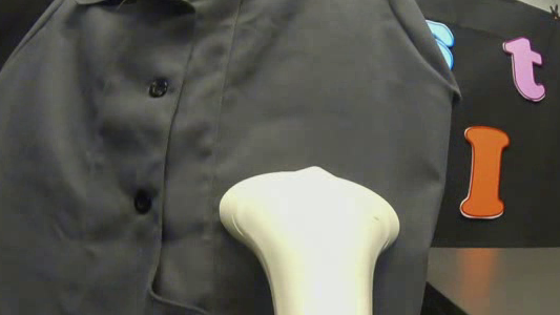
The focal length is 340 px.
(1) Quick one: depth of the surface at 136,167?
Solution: 9.8 in
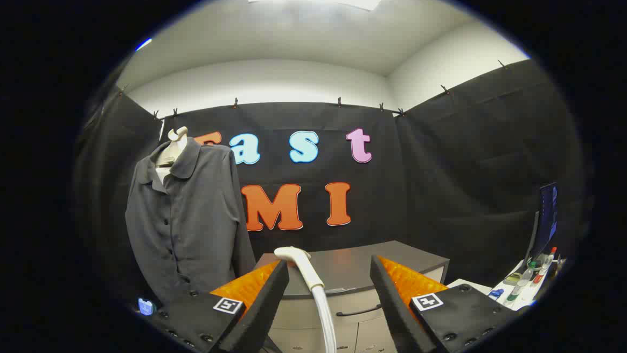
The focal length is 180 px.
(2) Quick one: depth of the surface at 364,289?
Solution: 12.1 in
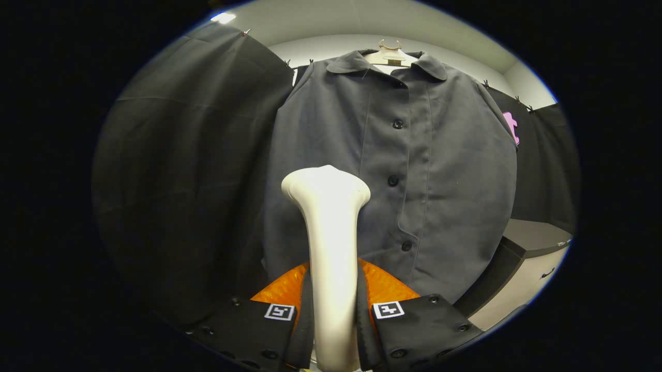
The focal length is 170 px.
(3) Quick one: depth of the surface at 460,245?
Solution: 7.8 in
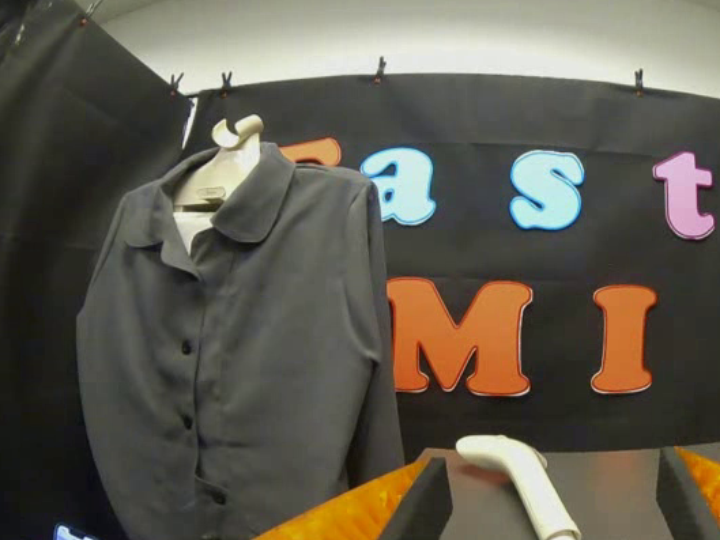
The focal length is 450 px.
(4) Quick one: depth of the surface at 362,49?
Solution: 73.8 in
